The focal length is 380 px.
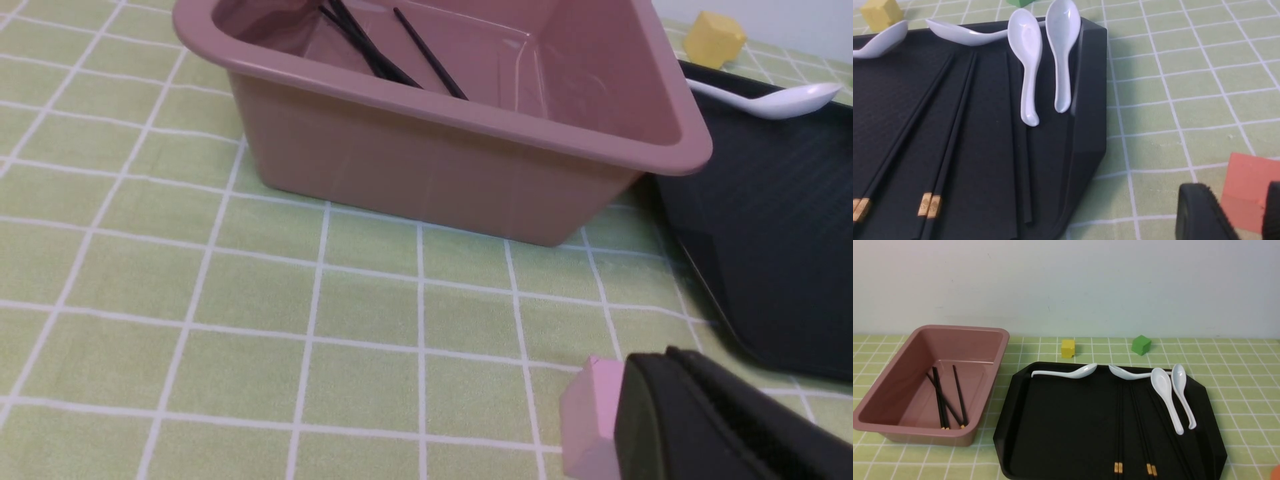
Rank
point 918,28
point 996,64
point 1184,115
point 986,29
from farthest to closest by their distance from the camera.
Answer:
point 918,28 → point 986,29 → point 996,64 → point 1184,115

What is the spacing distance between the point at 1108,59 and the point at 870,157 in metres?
0.264

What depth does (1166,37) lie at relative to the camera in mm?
436

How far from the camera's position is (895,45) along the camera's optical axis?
20.16 inches

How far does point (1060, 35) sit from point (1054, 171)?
179mm

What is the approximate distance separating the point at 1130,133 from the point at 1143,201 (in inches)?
2.91

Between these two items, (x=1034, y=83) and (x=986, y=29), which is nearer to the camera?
(x=1034, y=83)

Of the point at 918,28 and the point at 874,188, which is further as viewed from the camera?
the point at 918,28

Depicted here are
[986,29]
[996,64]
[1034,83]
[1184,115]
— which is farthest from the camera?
[986,29]

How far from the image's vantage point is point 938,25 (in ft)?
1.544

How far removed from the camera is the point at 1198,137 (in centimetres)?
31.8

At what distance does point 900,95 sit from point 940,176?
16.0 centimetres

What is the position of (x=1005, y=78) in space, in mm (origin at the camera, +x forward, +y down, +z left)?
(426, -46, 68)

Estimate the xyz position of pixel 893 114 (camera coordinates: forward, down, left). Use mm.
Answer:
(421, -6, 187)

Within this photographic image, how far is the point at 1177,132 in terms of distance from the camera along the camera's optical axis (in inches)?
12.86

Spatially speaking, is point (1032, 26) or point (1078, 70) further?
point (1032, 26)

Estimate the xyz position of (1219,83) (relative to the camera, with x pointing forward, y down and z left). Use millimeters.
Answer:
(362, -35, -148)

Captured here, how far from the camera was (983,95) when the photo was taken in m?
0.412

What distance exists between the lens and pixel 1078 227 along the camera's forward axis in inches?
11.03

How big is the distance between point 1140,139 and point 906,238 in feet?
0.671

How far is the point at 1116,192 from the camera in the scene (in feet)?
0.969

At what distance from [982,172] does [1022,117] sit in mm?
63

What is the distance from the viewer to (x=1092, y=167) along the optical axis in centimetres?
28.7
